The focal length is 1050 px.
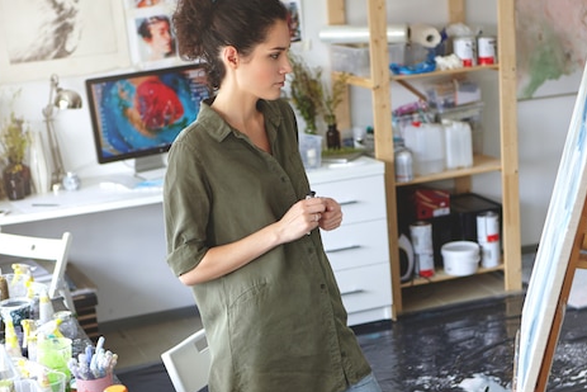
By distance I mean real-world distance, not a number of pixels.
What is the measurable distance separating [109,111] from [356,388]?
8.26ft

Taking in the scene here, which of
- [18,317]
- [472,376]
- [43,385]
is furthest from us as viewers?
[472,376]

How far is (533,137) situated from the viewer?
5545mm

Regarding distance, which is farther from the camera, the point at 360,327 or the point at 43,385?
the point at 360,327

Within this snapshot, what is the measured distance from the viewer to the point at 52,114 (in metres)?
4.77

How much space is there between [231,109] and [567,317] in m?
2.75

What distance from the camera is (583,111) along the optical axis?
2368 mm

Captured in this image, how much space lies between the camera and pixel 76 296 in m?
4.31

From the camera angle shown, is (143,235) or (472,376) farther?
(143,235)

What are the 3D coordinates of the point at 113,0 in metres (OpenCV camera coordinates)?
(-0.81, -0.88, 4.79)

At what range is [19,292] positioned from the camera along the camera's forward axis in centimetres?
321

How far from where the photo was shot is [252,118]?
2.44 m

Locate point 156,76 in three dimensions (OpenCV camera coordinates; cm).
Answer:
(-61, -53, 471)

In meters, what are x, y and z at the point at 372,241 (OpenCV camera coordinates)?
(0.35, 0.21, 4.71)

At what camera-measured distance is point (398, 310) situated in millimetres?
4903

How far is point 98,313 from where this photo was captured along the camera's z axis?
5009 mm

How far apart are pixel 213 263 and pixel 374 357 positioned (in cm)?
228

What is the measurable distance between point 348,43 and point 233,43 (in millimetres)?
2687

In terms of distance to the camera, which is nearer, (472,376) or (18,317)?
(18,317)

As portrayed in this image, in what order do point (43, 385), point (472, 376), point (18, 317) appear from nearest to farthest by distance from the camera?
point (43, 385) < point (18, 317) < point (472, 376)

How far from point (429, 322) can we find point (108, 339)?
1499mm

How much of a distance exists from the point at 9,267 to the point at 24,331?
1.85 metres

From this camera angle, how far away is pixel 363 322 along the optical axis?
15.8 feet
